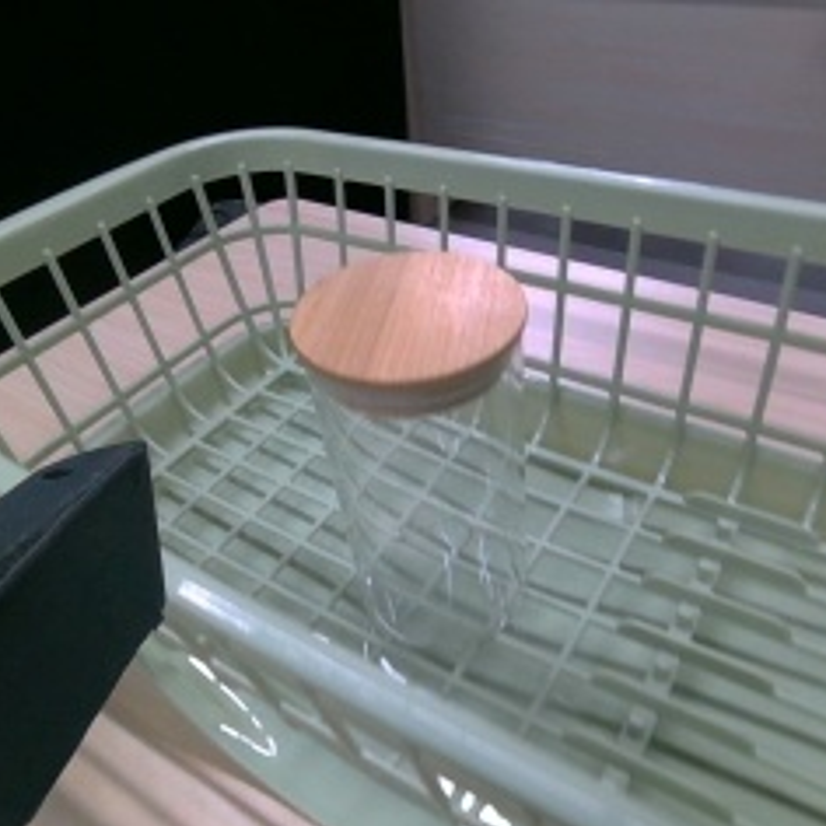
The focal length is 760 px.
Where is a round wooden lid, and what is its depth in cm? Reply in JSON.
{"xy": [407, 323], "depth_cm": 21.1}
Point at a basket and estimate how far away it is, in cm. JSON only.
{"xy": [691, 701], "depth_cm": 25.6}
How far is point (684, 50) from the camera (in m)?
1.463
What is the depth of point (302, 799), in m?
0.268
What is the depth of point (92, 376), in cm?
49.0
